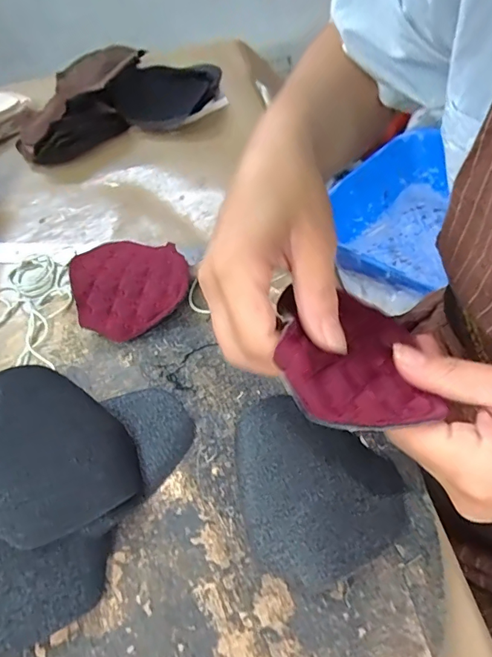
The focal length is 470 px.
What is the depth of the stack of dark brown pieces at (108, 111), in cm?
56.5
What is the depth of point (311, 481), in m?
0.260
